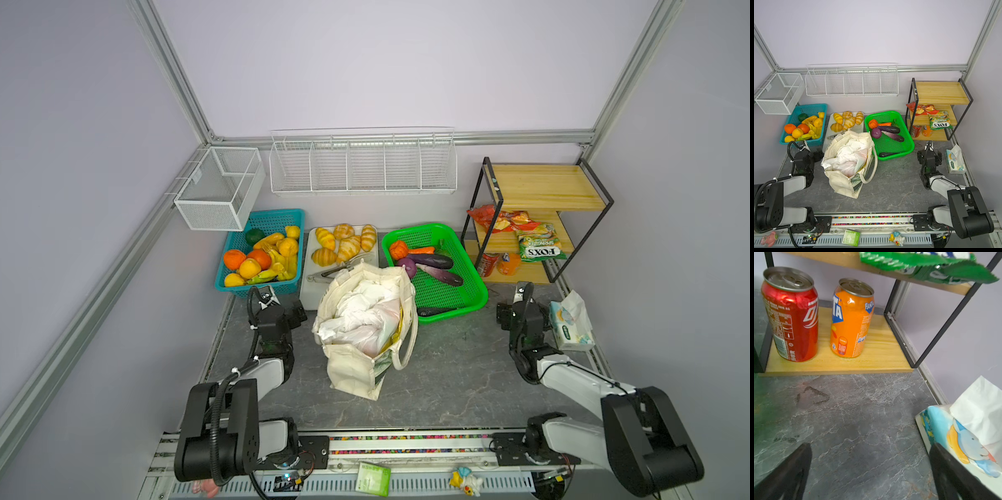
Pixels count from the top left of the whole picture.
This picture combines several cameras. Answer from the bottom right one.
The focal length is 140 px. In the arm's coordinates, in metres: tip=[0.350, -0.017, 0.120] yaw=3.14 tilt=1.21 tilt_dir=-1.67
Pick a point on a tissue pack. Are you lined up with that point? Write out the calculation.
Tissue pack: at (970, 440)
Spot straight below the gripper: (848, 475)
Gap right in the picture: about 0.144 m
Gap up in the picture: about 0.030 m
Picture right, in the arm's axes = (cos(yaw), sin(yaw)) = (cos(3.14), sin(3.14)) = (-1.000, 0.002)
Picture up, in the arm's axes = (-sin(yaw), cos(yaw)) = (-0.002, -1.000)
Move = gap right * picture right + gap up * picture up = 0.144 * (-1.000, 0.002) + 0.030 * (-0.002, -1.000) = (-0.144, -0.030) m
Target = tip + move = (0.350, -0.017) + (-0.144, -0.030) = (0.206, -0.047) m
Length of the move = sqrt((-0.144)^2 + (-0.030)^2) = 0.147 m
Lined up (within 0.02 m)? 0.147 >= 0.02, so no
